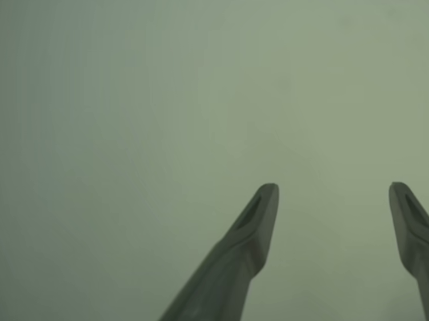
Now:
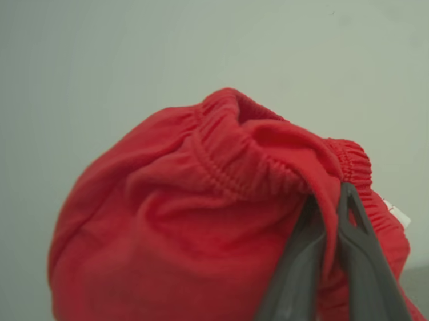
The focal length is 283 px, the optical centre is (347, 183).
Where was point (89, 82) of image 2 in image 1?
[364, 3]
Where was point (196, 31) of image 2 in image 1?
out of view
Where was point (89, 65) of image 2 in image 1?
out of view
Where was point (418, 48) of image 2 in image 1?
out of view
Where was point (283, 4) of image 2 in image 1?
out of view
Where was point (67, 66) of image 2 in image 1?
out of view
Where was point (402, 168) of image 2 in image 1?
out of view
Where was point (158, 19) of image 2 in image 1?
out of view
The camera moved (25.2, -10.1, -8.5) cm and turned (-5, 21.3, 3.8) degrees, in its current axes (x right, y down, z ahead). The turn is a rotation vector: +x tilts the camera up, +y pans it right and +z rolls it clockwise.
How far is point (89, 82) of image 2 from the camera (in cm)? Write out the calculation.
Match in image 1: (364, 3)
Lens distortion: too large to triangulate
Estimated depth ~ 39.0 cm
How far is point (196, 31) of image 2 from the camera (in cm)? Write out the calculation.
Match in image 1: out of view, so can't triangulate
Estimated depth ~ 40.8 cm
